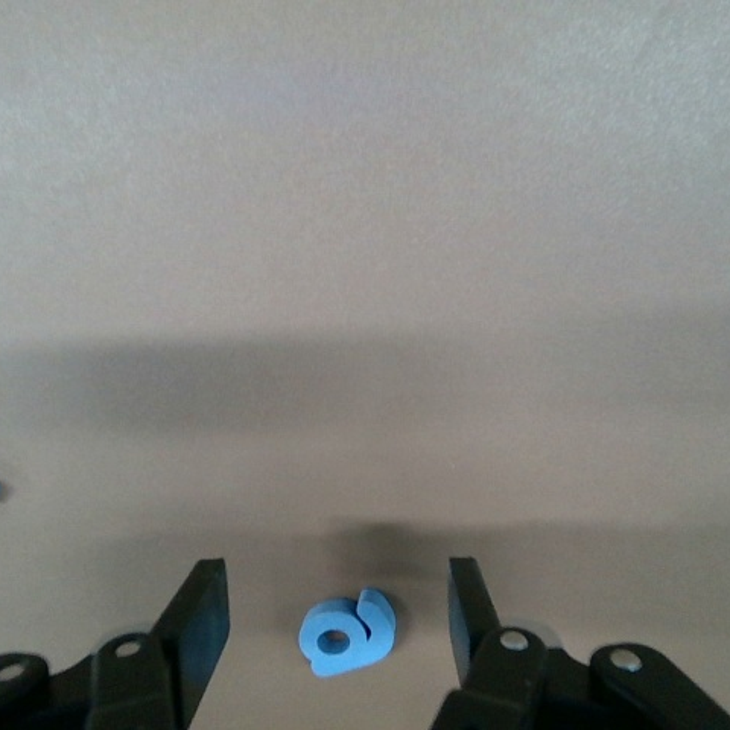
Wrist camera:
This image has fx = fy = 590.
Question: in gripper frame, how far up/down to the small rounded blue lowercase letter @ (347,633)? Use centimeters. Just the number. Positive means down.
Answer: 3.3

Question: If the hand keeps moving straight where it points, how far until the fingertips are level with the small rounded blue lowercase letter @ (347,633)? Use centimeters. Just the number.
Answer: 3.0

